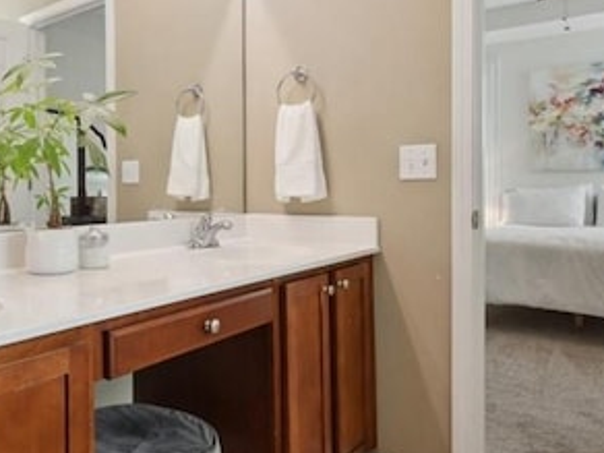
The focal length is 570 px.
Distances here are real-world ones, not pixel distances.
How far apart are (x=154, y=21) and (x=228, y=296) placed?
110 cm

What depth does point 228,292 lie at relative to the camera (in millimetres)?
1348

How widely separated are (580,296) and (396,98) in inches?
105

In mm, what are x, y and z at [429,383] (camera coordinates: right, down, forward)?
(373, 493, 1966)

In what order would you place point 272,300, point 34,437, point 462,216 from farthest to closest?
point 462,216 > point 272,300 > point 34,437

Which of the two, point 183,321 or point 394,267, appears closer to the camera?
point 183,321

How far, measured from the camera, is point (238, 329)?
1369mm

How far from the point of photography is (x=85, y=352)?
3.14 feet

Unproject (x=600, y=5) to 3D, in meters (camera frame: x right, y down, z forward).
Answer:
(2.40, -1.86, 5.41)

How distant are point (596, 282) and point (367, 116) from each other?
264 cm

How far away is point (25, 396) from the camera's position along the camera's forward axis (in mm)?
841

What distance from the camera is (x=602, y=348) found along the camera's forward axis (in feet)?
12.7

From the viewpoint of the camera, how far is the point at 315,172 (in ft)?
6.75

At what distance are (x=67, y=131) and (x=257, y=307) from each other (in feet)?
2.40

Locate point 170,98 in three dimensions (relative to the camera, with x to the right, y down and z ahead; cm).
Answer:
(-47, -46, 198)

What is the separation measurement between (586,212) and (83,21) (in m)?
5.03

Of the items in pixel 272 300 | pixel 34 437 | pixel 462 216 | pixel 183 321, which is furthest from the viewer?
pixel 462 216

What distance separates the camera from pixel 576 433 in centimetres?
260

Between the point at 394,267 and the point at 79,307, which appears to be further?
the point at 394,267

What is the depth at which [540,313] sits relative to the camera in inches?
187

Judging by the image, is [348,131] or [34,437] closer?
[34,437]

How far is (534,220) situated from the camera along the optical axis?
5557 mm

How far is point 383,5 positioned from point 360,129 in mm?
410
